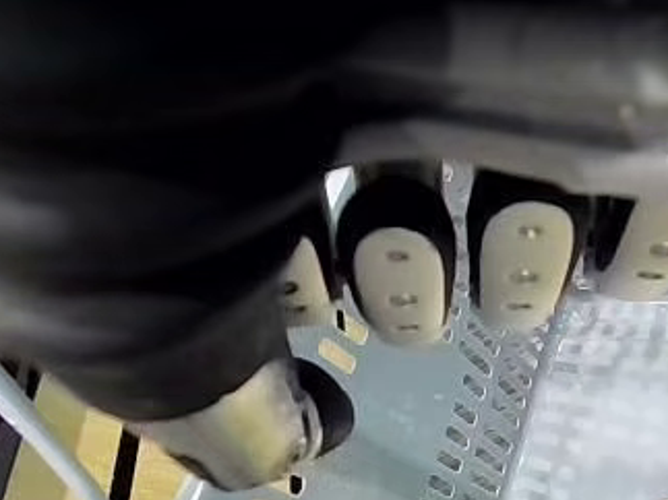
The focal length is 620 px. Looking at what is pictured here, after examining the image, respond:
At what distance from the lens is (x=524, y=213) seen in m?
0.079

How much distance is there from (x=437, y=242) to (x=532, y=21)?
3.6cm

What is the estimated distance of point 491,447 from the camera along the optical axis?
0.287m

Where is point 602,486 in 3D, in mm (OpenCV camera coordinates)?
(131, 114, 277)

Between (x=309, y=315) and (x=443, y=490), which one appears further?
(x=443, y=490)

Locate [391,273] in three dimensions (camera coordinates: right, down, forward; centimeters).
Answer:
(0.9, 0.4, 9.2)

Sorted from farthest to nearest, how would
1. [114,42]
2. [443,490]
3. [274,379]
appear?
[443,490] → [274,379] → [114,42]

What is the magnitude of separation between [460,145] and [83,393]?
0.174ft

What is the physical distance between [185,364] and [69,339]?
0.48 inches

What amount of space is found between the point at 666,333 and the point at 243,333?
0.290 meters

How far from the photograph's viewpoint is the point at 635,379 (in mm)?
297

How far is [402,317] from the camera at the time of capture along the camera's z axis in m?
0.099

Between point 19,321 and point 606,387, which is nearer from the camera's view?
point 19,321

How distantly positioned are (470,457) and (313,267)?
22.2 centimetres

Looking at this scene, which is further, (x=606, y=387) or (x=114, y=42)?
(x=606, y=387)

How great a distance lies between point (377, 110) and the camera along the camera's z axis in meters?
0.064

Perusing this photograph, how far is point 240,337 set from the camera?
76mm

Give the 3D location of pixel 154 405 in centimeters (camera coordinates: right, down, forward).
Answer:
(-2.2, 2.0, 7.8)

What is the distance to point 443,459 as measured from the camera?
262 millimetres

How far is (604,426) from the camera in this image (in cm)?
29.2

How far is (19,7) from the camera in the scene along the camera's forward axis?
47mm

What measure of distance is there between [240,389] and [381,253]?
2.7 centimetres

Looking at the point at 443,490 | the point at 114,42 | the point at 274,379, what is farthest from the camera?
the point at 443,490
